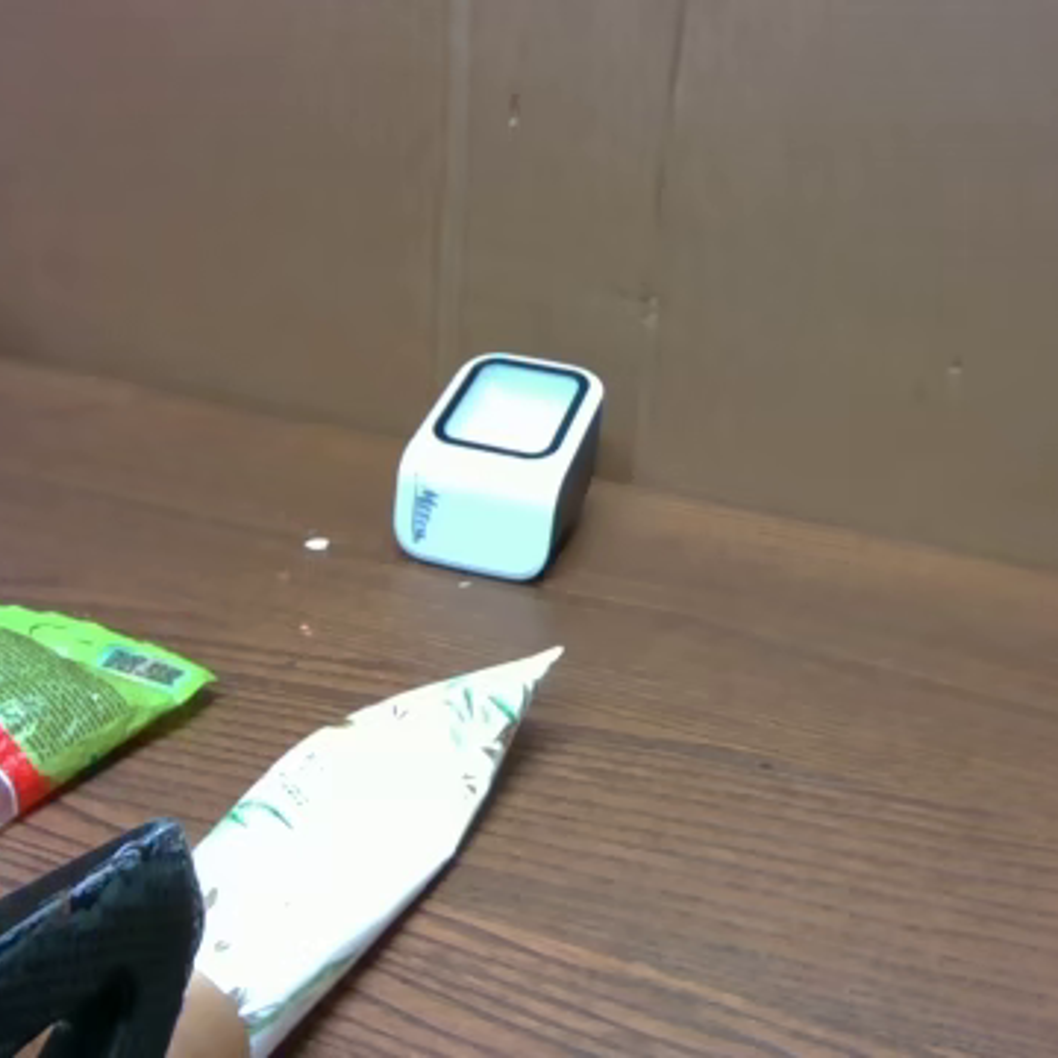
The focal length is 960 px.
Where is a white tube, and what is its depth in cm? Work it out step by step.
Location: (339, 836)
Edge pixels: (294, 747), (434, 877)
Span in pixels = √((434 − 294)² + (877 − 747)²) = 191 px
Physical span ≈ 6.3 cm
Distance from the camera = focal length × physical span / span in pixels = 960 × 6.3 / 191 = 31.7 cm
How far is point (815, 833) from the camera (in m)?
0.371
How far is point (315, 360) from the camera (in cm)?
69.5
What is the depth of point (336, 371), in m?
0.695
